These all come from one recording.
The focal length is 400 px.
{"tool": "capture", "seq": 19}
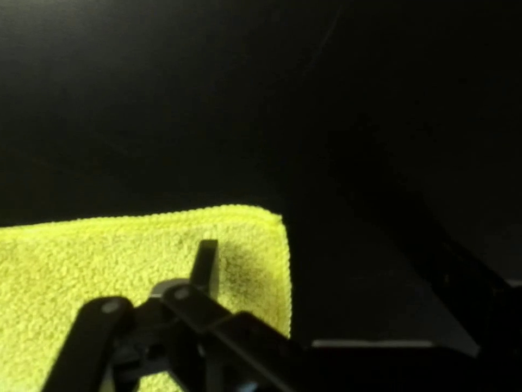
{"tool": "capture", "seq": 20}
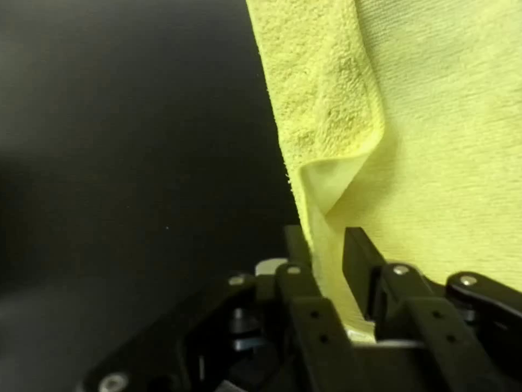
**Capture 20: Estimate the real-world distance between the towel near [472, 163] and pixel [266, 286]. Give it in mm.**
127 millimetres

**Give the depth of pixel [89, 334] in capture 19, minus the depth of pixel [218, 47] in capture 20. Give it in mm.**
-208 millimetres

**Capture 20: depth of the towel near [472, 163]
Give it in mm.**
193 millimetres

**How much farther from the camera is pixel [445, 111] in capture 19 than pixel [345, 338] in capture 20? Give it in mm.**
60 millimetres

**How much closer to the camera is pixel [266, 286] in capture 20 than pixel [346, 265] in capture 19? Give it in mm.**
42 millimetres

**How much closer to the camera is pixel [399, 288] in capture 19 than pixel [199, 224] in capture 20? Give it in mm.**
163 millimetres

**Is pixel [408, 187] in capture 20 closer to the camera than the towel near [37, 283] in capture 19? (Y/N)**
N

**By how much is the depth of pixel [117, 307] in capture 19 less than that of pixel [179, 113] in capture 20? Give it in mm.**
234 millimetres

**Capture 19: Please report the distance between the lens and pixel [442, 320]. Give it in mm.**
173 millimetres

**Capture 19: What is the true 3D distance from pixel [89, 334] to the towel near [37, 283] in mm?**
95 millimetres

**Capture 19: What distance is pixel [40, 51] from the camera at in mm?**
153 millimetres

